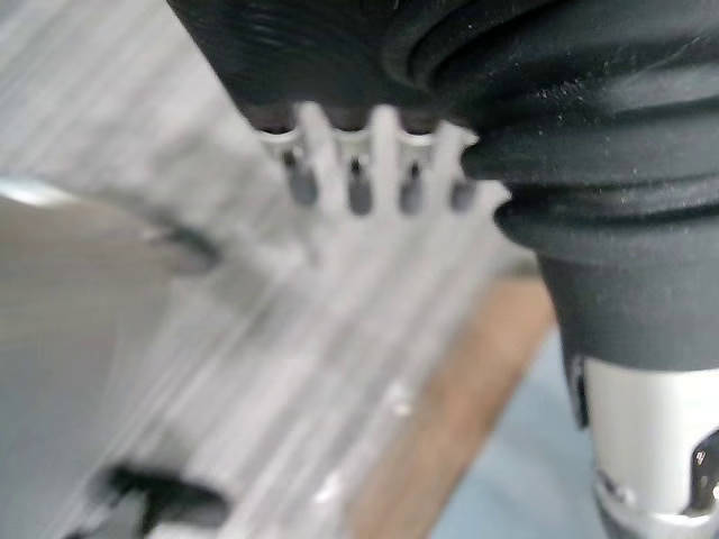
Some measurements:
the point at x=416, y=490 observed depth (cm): 51
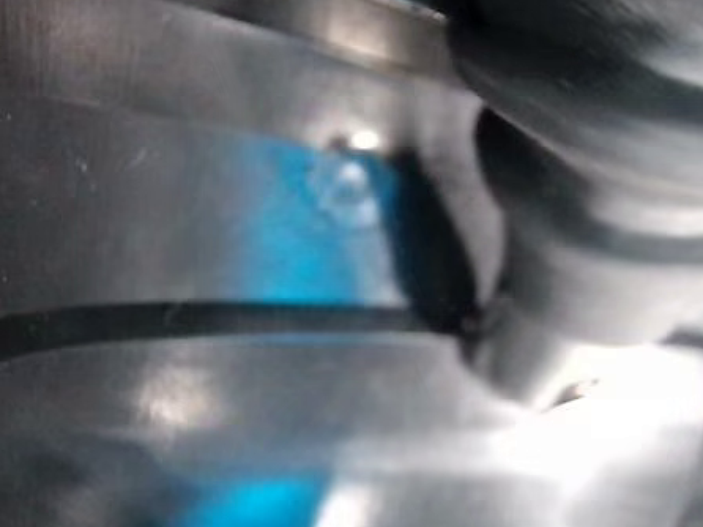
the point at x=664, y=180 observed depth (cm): 6
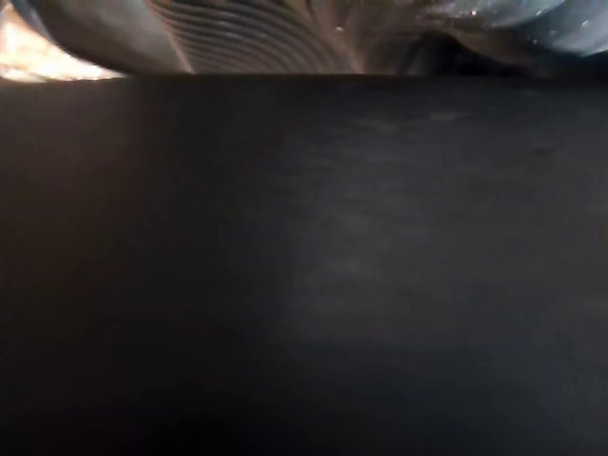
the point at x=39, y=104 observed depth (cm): 9
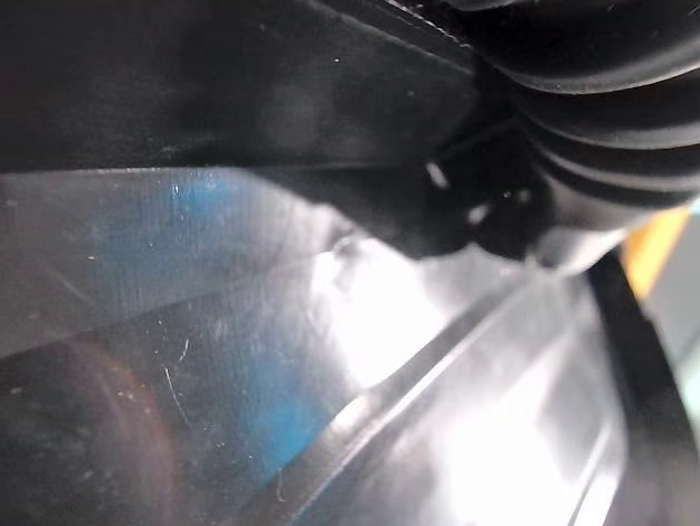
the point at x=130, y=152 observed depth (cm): 8
